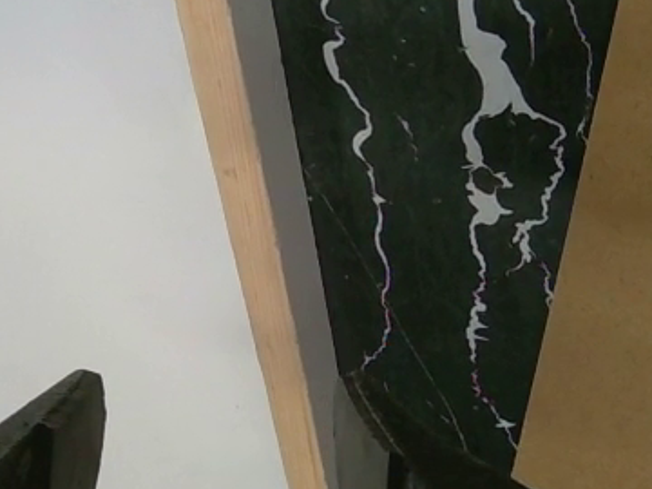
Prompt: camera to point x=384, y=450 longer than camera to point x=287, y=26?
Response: No.

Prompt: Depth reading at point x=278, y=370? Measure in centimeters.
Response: 23.2

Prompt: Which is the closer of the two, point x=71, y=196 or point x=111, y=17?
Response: point x=111, y=17

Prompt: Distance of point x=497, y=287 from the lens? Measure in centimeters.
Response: 21.2

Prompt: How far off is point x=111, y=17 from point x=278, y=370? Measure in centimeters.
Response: 11.2

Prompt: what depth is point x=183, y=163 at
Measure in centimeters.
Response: 23.4

